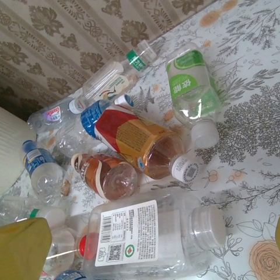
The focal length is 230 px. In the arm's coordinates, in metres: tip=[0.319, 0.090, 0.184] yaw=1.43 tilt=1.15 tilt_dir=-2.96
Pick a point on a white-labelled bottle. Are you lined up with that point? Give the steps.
White-labelled bottle: at (141, 233)
Spot straight below the gripper: (267, 263)
Gap right in the image ≈ -0.107 m
Gap up in the image ≈ 0.032 m
Image right, in the arm's axes = (cos(yaw), sin(yaw)) = (cos(1.43), sin(1.43)) = (0.140, 0.990)
Image up, in the arm's axes = (-sin(yaw), cos(yaw)) = (-0.990, 0.140)
Move = gap right × image right + gap up × image up = -0.107 × (0.140, 0.990) + 0.032 × (-0.990, 0.140) = (-0.047, -0.101) m
New position = tip + move = (0.319, 0.090) + (-0.047, -0.101) = (0.272, -0.011) m
Distance to move = √((-0.047)² + (-0.101)²) = 0.111 m
Lined up (within 0.02 m)? 0.111 ≥ 0.02, so no
